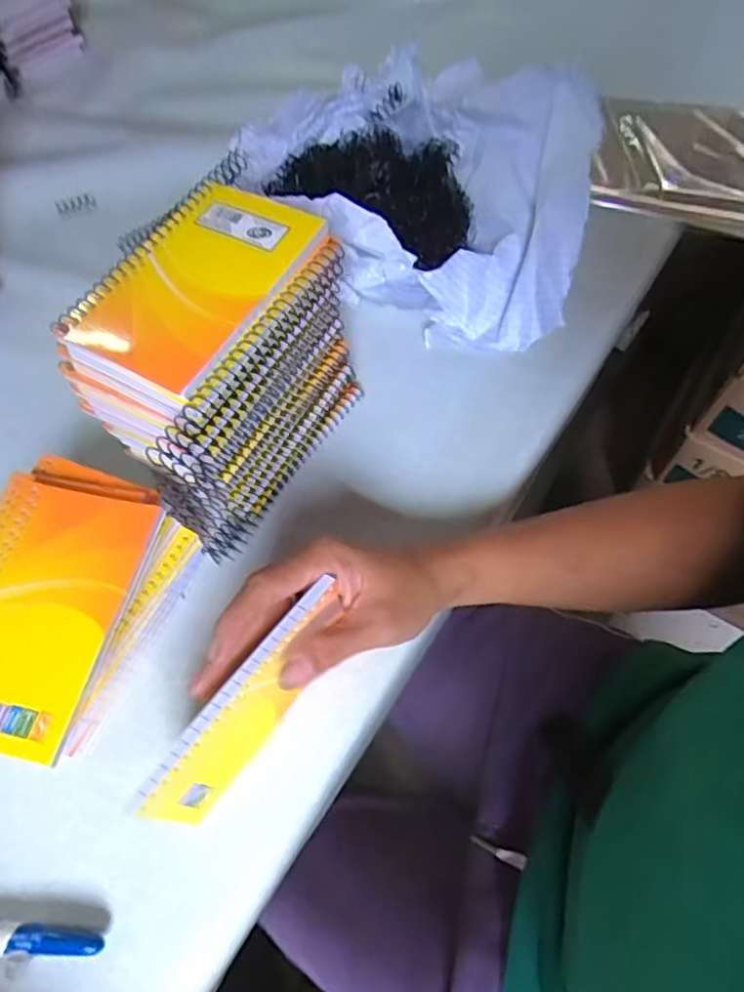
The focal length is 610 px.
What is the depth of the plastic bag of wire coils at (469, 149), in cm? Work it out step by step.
Opposite edges: (234, 145), (598, 145)
Actual size: about 27.4 cm
Size in the image = 598 - 234 = 364 px
Distance from the camera = focal length * actual size / size in the image = 610 * 27.4 / 364 = 45.9 cm
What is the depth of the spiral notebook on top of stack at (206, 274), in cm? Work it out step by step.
Opposite edges: (57, 333), (324, 224)
Actual size: about 14.9 cm
Size in the image = sqrt((324 - 57)^2 + (333 - 224)^2) = 288 px
Distance from the camera = focal length * actual size / size in the image = 610 * 14.9 / 288 = 31.6 cm
